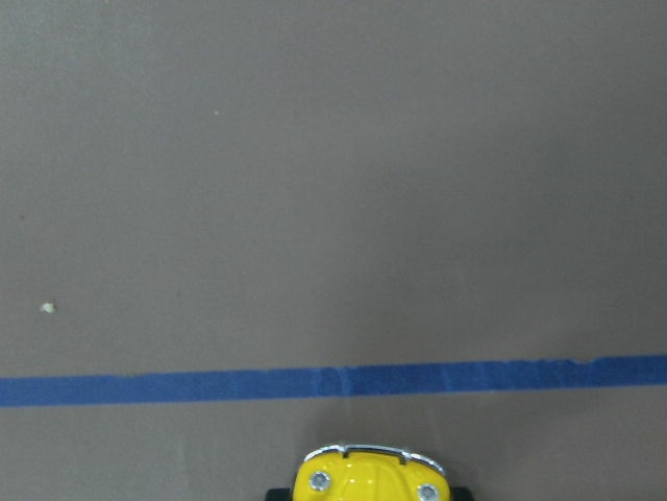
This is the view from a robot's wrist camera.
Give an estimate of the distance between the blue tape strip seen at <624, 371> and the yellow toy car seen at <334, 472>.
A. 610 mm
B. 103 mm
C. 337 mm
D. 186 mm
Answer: B. 103 mm
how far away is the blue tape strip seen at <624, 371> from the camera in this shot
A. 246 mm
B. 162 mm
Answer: B. 162 mm
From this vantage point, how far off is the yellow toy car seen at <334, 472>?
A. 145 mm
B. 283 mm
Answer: A. 145 mm
